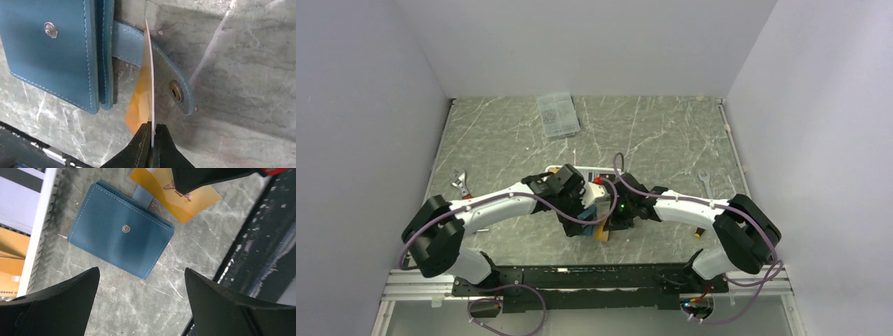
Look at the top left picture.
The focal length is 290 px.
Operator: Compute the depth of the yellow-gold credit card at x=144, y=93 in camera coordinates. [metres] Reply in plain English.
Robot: The yellow-gold credit card at x=144, y=93 appears at a camera distance of 0.154 m.
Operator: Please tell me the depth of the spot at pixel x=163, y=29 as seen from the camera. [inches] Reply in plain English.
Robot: The spot at pixel x=163, y=29 is at a depth of 5.4 in.
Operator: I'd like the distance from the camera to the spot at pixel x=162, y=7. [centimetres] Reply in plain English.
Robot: The z-distance from the camera to the spot at pixel x=162, y=7 is 13.0 cm.
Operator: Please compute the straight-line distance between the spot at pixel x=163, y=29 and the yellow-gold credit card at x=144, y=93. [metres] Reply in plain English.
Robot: The direct distance between the spot at pixel x=163, y=29 and the yellow-gold credit card at x=144, y=93 works out to 0.036 m.
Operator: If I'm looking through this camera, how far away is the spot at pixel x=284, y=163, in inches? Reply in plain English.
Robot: From the lens, the spot at pixel x=284, y=163 is about 5.6 in away.
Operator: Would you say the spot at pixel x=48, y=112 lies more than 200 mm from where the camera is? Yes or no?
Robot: Yes.
